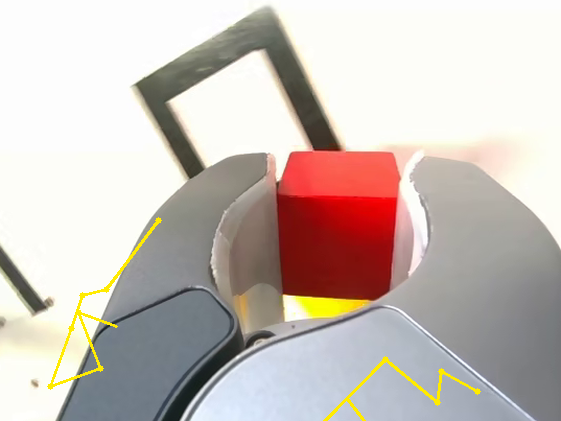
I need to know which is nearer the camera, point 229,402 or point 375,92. Point 229,402
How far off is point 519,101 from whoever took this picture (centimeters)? 19.8 cm
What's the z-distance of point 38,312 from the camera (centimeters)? 33.1 cm
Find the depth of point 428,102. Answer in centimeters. 20.7 cm
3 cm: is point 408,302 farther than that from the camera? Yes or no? Yes
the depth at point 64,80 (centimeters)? 24.4 cm
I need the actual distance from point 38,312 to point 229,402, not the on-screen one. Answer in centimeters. 34.2 cm
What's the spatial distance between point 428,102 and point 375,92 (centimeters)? 2.7 cm
